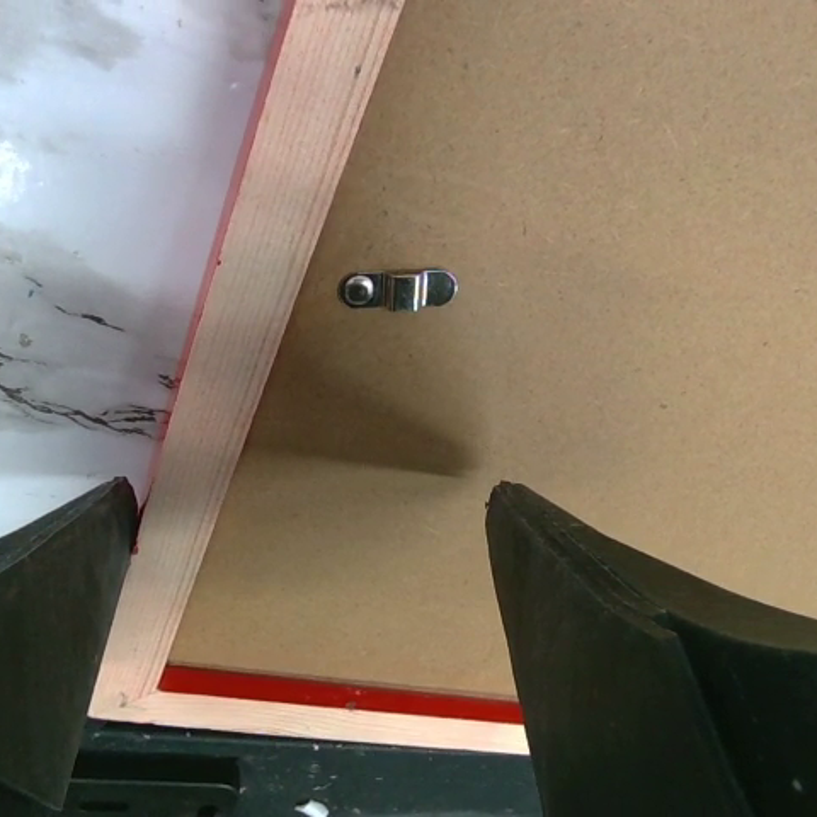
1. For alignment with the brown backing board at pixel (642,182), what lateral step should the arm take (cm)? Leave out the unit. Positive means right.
6.7
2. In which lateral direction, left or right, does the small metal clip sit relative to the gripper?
right
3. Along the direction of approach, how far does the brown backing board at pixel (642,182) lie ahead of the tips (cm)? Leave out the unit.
4.1
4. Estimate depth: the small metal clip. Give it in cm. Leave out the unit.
13.7
